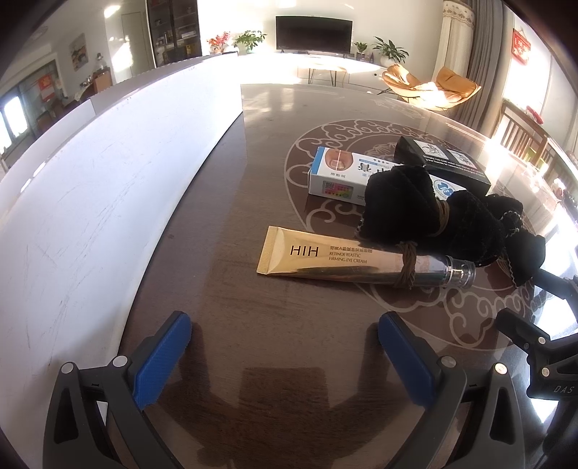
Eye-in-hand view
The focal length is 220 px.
[INFO] closest to lens, the spot at (203, 253) or the spot at (367, 134): spot at (203, 253)
[INFO] closest to lens, the spot at (159, 172) or the spot at (158, 361): spot at (158, 361)
[INFO] closest to lens, the spot at (261, 197) or the spot at (239, 161): spot at (261, 197)
[INFO] lens-to-spot at (193, 133) distance (mm): 162
[INFO] true distance the spot at (158, 361) to the spot at (239, 161) (mm): 178
[INFO] the spot at (261, 197)–the spot at (203, 253) distance (mm): 60
